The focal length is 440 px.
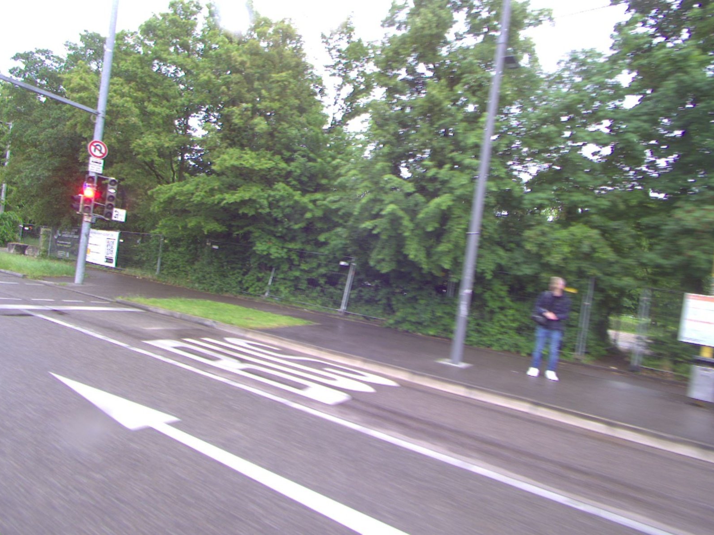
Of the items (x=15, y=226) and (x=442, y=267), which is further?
(x=15, y=226)

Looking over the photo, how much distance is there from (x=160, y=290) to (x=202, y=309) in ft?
16.3

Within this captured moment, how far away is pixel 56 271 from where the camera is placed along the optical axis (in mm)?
16853

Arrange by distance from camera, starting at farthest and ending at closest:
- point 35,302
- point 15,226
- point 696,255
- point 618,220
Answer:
point 15,226 → point 618,220 → point 35,302 → point 696,255

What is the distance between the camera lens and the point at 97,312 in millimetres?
9966

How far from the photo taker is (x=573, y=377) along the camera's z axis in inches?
354

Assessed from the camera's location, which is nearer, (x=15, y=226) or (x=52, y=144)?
(x=52, y=144)

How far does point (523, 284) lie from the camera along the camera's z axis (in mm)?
11827

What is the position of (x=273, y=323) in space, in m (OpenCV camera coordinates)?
(-2.05, 1.34, 10.80)

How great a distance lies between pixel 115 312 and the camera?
10.3 meters

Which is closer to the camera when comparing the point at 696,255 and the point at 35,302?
the point at 696,255

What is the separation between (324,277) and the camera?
16939 mm

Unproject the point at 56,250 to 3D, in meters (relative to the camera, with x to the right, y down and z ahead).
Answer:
(-17.31, -0.94, 25.09)

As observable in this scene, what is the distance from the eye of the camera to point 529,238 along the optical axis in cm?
1099

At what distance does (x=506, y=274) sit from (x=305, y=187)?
27.5ft

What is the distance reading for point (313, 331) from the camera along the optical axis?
417 inches

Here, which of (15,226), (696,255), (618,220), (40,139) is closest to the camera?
(696,255)

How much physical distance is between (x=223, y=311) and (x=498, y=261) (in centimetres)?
764

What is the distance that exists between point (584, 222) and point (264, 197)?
10021 mm

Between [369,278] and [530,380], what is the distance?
23.1 feet

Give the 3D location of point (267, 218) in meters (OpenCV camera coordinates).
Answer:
(-3.23, -1.72, 15.94)

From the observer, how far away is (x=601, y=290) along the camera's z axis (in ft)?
37.3

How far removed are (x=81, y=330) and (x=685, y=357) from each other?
12.9 m
